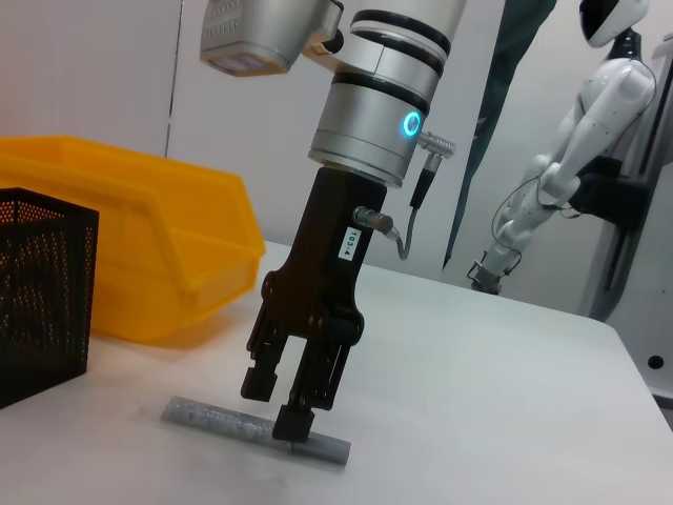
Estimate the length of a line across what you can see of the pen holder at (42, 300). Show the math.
Real size ≈ 12.1 cm
Opposite edges: (49, 197), (49, 388)
Apparent size = 388 - 197 = 191 px
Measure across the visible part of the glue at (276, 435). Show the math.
Real size ≈ 11.3 cm
Opposite edges: (165, 407), (348, 454)
Apparent size = √((348 - 165)² + (454 - 407)²) = 189 px
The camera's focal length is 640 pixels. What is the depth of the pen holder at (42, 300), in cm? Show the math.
Depth = focal length · real size / apparent size = 640 · 12.1 / 191 = 40.5 cm
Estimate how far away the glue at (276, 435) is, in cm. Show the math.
Depth = focal length · real size / apparent size = 640 · 11.3 / 189 = 38.3 cm
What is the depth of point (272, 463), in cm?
36.3
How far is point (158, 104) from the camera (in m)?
0.848
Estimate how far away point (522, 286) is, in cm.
246.0
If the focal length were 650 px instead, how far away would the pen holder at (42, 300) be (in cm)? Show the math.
Depth = focal length · real size / apparent size = 650 · 12.1 / 191 = 41.2 cm
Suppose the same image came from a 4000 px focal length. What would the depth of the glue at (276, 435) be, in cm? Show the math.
Depth = focal length · real size / apparent size = 4000 · 11.3 / 189 = 239.2 cm
